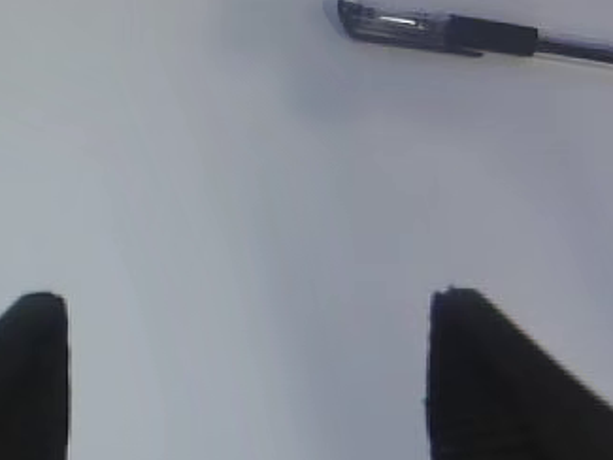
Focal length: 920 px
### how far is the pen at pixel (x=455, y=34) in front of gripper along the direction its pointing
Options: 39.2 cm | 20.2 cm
20.2 cm

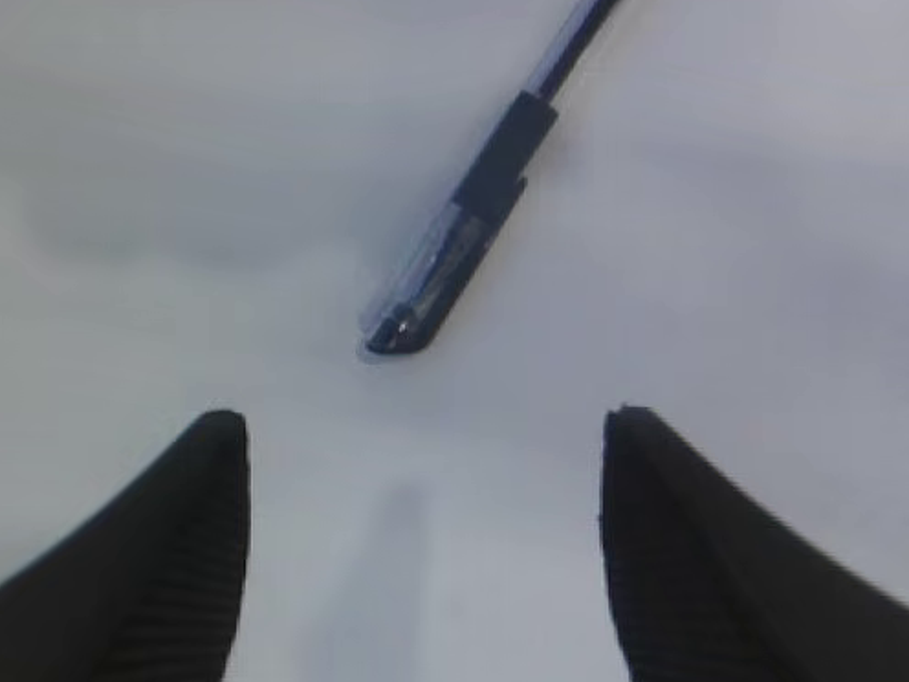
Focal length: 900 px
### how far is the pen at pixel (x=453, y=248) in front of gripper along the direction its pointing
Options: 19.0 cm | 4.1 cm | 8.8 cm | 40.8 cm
8.8 cm

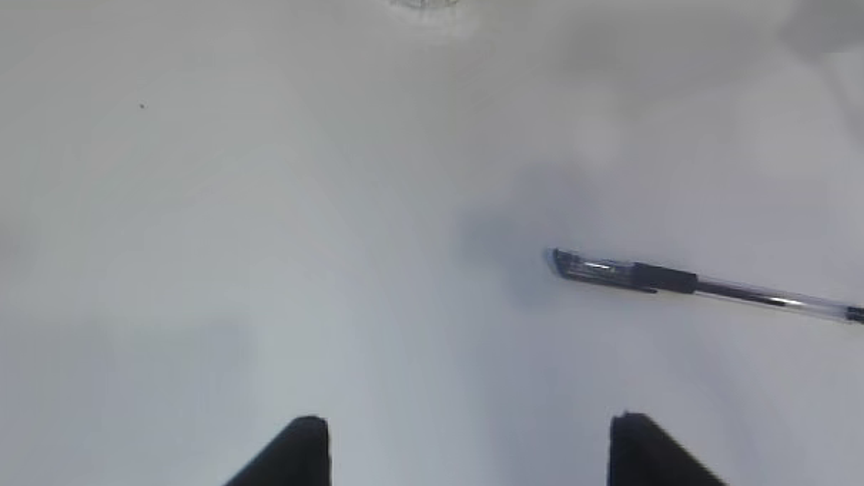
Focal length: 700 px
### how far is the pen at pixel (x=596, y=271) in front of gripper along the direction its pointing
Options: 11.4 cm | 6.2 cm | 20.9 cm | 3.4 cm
20.9 cm

